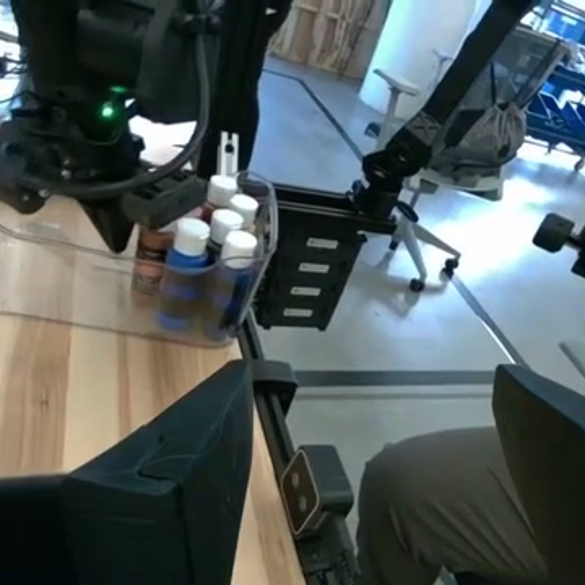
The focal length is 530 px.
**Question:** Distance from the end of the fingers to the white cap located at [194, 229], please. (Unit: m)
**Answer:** Approx. 0.350 m.

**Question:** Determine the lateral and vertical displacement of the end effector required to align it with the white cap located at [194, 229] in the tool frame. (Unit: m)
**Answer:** Left by 0.132 m, down by 0.039 m.

